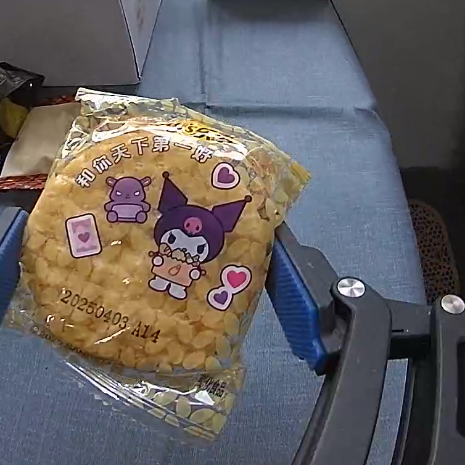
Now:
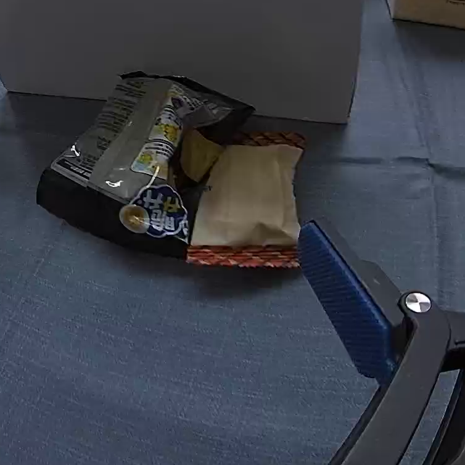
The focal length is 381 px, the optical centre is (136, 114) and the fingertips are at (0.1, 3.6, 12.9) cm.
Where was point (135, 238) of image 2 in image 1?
out of view
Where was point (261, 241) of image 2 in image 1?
[46, 170]
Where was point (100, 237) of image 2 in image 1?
out of view
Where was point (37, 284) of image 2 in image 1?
out of view
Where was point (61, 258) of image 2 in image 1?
out of view
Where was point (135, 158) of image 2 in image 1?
out of view
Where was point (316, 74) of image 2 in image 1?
[98, 46]
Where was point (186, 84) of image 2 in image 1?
[2, 66]
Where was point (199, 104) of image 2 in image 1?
[4, 78]
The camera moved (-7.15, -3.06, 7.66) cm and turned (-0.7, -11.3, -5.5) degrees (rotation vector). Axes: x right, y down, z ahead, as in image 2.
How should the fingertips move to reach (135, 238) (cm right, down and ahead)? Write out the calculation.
Same point in image 1: out of view, so can't triangulate
Estimated depth ≈ 18.6 cm
Right of the camera ≈ 0.0 cm
Down from the camera ≈ 6.3 cm
Offset = (right, down, depth) - fingertips = (0.0, 6.3, 18.6) - (0.1, 3.6, 12.9) = (-0.1, 2.7, 5.7) cm
Between the fingers? no
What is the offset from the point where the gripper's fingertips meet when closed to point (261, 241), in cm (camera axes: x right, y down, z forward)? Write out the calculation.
Same point in image 1: (46, 170)
Lens distortion: too large to triangulate
Estimated depth ≈ 16.5 cm
Right of the camera ≈ 5.9 cm
Down from the camera ≈ 6.0 cm
Offset = (right, down, depth) - fingertips = (5.9, 6.0, 16.5) - (0.1, 3.6, 12.9) = (5.8, 2.4, 3.6) cm
Between the fingers? no
